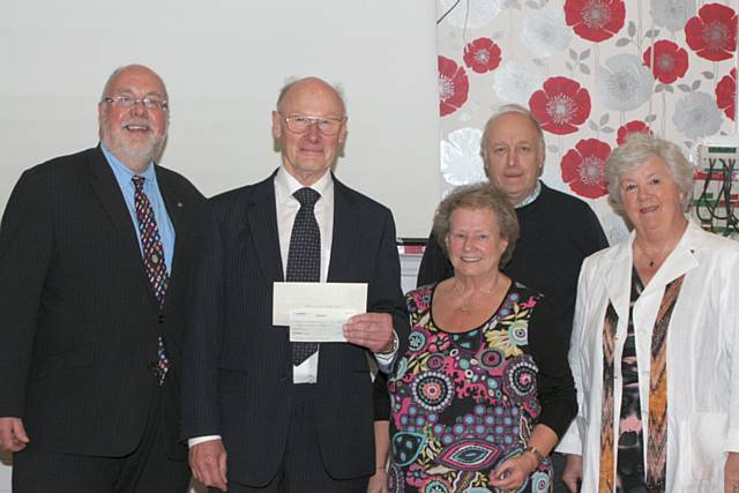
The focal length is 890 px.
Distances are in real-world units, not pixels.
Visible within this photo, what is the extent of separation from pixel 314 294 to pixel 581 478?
1312 mm

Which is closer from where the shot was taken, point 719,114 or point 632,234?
point 632,234

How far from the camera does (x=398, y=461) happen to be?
2.77 m

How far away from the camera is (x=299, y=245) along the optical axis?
8.86 ft

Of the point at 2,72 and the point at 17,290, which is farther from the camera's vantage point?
the point at 2,72

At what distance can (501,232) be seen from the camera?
292 centimetres

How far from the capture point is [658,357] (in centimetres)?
288

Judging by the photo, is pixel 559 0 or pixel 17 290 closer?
pixel 17 290

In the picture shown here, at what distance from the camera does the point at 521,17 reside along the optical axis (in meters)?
4.14

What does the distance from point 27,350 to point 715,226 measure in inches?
118

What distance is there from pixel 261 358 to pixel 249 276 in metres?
0.25

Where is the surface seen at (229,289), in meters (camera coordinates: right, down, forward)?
(-0.42, 0.13, 2.69)

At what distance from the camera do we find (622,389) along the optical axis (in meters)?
2.93

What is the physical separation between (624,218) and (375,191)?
3.85ft

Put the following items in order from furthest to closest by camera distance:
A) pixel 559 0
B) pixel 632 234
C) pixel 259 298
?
pixel 559 0 → pixel 632 234 → pixel 259 298

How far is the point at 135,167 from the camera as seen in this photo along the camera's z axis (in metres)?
3.08

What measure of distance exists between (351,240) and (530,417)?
78 centimetres

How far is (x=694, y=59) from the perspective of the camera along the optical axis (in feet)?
13.6

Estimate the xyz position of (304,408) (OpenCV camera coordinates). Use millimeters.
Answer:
(-195, 483, 2664)

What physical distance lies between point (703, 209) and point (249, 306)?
94.6 inches

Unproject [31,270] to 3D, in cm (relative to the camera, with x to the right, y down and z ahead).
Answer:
(-106, 8, 279)

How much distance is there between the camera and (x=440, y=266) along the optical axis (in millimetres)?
3367

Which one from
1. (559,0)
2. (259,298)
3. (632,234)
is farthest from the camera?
(559,0)
